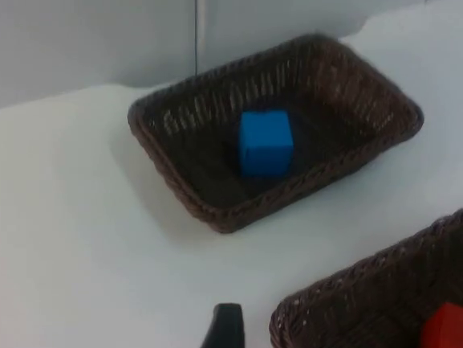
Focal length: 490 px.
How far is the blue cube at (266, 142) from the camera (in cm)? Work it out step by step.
Real size ≈ 7.3 cm
Edge pixels: (266, 112), (266, 178)
Size in pixels = 178 − 112 = 66 px
Distance from the camera = focal length × real size ÷ size in pixels = 490 × 7.3 ÷ 66 = 54.2 cm
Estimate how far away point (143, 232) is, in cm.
53.0
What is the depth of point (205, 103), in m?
0.583
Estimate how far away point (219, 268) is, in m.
0.504
